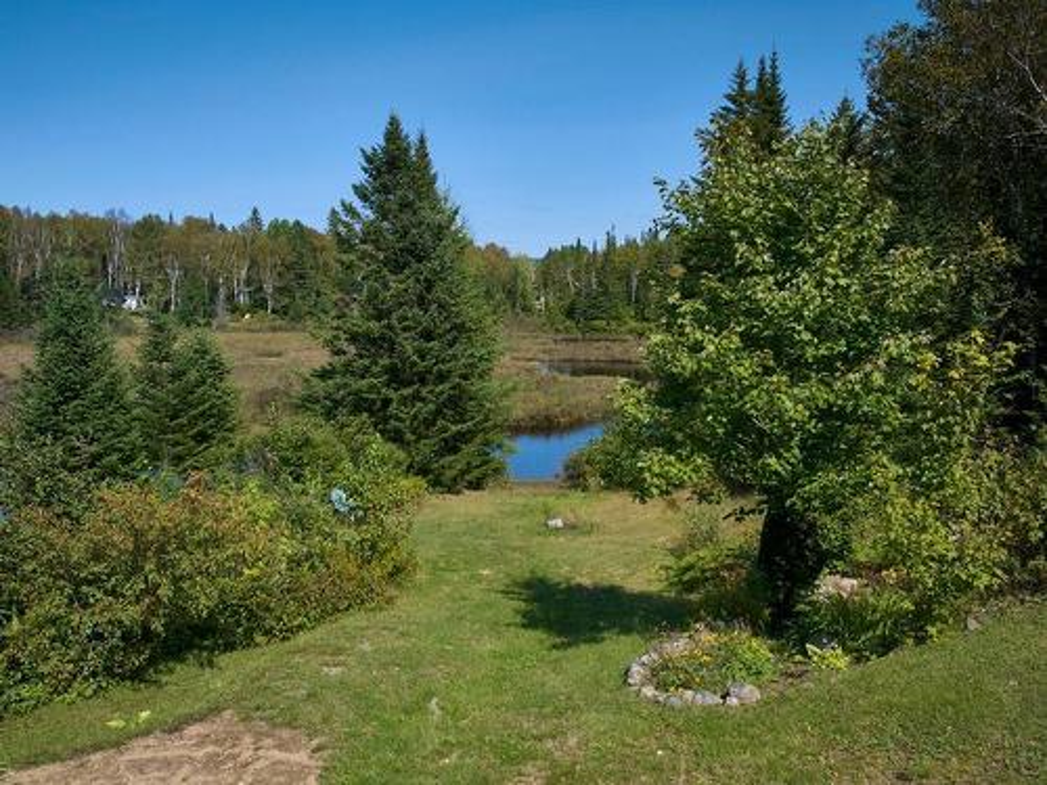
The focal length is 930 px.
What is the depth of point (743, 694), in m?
10.547
